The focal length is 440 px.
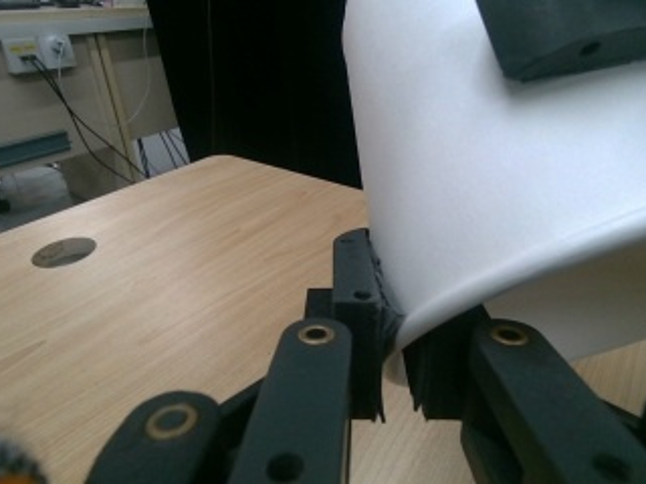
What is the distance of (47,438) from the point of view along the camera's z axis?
22.6cm

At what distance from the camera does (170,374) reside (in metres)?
0.260

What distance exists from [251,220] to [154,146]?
1.490 meters

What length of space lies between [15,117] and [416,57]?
60.87 inches

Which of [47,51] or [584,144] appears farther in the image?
[47,51]

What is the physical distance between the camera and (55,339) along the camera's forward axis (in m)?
0.290

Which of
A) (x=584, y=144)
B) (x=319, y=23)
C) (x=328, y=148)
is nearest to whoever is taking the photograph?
(x=584, y=144)

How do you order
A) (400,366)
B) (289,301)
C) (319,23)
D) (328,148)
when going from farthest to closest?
(328,148), (319,23), (289,301), (400,366)

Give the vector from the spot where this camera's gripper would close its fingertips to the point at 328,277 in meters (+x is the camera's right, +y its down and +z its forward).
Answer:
(-0.010, 0.020, 0.225)

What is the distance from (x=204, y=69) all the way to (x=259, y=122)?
0.229 meters

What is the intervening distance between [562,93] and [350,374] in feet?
0.186

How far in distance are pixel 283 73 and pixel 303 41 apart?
13.8 centimetres

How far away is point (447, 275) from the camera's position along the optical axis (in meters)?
0.075

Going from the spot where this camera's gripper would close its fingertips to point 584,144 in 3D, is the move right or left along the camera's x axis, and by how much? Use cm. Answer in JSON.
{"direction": "right", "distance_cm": 2.6}

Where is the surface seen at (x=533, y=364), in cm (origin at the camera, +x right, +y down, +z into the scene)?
(3.1, 1.8, 6.4)

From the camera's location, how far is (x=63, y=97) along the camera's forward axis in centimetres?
135.5

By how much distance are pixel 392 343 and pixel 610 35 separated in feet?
0.199

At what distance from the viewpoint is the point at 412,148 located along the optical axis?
86 mm

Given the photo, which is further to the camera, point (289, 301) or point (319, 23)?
point (319, 23)

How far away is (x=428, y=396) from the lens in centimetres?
8.1

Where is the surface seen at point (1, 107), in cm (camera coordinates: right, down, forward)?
(-90.7, -37.9, 126.3)

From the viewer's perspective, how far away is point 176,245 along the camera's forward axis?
390 millimetres

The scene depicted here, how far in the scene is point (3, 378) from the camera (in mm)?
263

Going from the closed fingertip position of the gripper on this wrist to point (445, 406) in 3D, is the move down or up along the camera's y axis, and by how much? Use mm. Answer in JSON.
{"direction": "down", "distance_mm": 23}

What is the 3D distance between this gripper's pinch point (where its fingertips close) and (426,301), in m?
0.036

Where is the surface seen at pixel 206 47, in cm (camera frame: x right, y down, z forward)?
(-34.4, -58.1, 131.5)

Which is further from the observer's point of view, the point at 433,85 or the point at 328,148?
the point at 328,148
